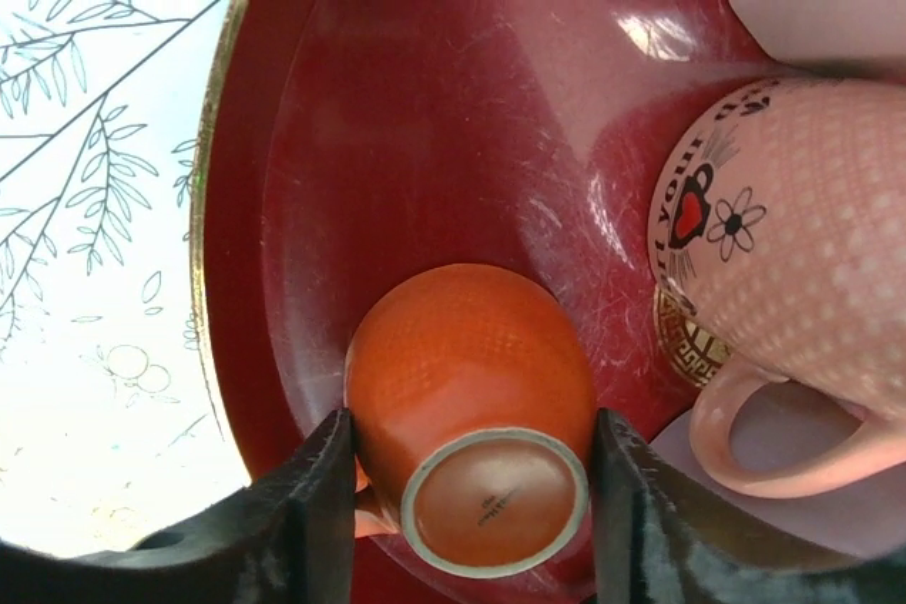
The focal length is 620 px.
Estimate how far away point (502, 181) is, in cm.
15.4
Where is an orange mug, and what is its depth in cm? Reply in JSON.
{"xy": [469, 378], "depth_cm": 12.2}
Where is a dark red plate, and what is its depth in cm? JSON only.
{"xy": [298, 185], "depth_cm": 14.5}
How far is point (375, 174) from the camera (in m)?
0.147
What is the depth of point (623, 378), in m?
0.184
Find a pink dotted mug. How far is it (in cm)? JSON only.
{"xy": [868, 242], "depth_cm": 10.4}
